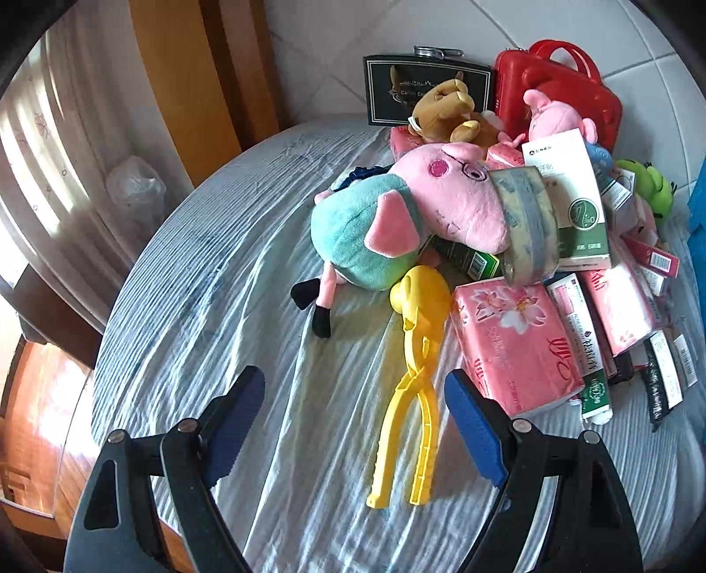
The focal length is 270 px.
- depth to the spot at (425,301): 19.7 centimeters
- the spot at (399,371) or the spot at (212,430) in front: The spot at (212,430)
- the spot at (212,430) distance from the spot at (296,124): 77.0 centimeters
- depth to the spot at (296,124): 62.5 centimeters
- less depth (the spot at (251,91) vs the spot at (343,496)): The spot at (343,496)
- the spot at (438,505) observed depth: 14.7 centimeters
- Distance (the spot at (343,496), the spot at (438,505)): 7.0 centimeters
